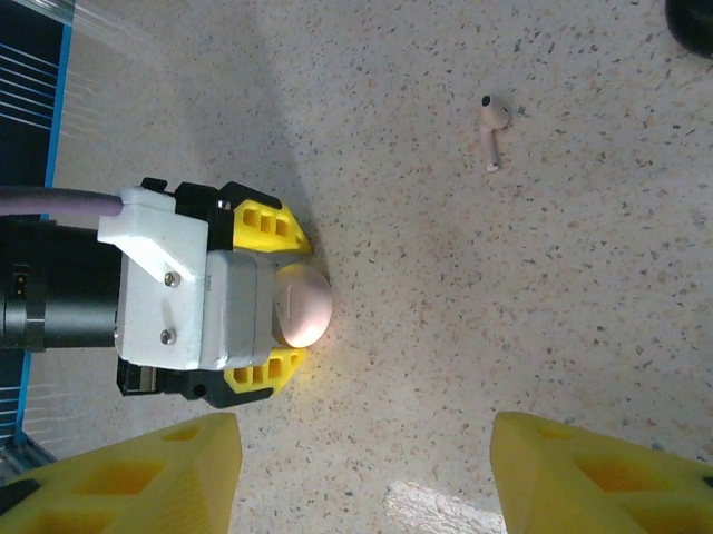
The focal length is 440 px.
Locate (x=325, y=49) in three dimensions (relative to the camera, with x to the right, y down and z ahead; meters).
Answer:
(-0.021, -0.146, 0.285)

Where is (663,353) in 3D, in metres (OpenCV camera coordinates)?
(0.107, 0.029, 0.151)

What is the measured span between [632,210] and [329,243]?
157 mm

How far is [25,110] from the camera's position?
2.324 ft

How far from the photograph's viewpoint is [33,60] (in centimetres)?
71.9

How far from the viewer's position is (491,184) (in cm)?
20.0

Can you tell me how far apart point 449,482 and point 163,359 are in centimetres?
13.5

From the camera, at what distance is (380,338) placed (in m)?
0.231

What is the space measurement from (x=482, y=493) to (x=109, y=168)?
0.523m

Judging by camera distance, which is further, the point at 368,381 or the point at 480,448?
the point at 368,381

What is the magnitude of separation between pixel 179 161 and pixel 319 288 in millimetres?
235

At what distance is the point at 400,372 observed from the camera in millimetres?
221

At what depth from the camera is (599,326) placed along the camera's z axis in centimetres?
16.5

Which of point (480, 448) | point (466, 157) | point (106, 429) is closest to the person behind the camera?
point (480, 448)

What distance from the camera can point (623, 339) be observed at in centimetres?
16.0

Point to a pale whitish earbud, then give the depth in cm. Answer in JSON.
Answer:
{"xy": [491, 128], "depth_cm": 19.6}

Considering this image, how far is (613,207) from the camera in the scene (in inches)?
6.55

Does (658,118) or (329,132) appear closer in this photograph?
(658,118)
